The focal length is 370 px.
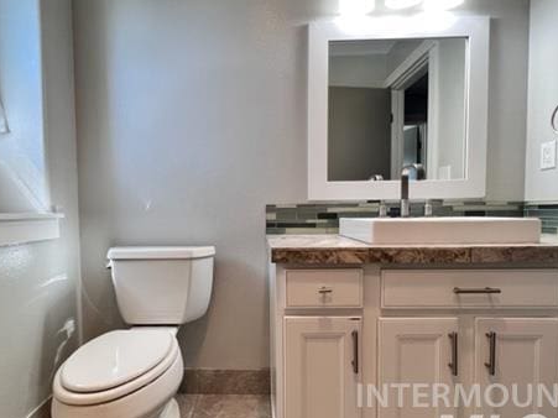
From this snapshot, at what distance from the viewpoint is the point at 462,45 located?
5.90ft

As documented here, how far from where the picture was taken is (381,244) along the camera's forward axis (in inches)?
48.0

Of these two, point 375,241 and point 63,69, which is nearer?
point 375,241

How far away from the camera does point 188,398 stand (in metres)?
1.67

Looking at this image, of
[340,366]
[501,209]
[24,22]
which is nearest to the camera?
[340,366]

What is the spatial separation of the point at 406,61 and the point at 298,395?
150 cm

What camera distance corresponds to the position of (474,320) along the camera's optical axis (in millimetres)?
1213

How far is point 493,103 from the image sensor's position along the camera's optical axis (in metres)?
1.83

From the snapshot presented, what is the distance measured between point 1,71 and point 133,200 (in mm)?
744

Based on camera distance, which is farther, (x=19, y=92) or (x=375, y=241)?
(x=19, y=92)

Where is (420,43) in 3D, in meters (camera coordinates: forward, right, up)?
(1.78, 0.63, 0.74)

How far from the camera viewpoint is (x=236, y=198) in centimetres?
175

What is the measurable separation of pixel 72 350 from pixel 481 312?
1683 millimetres

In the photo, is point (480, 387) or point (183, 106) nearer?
point (480, 387)

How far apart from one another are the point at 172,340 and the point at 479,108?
1.67m

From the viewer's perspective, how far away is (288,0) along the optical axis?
176 centimetres

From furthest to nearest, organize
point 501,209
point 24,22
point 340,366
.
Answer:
point 501,209, point 24,22, point 340,366

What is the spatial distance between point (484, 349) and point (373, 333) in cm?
35

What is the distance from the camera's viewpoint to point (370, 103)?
5.79ft

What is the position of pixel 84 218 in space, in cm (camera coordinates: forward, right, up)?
(171, -95, -5)

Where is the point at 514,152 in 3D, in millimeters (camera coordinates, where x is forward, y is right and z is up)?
(1833, 1079, 254)

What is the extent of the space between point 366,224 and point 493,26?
1221 mm

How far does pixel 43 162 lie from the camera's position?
57.7 inches
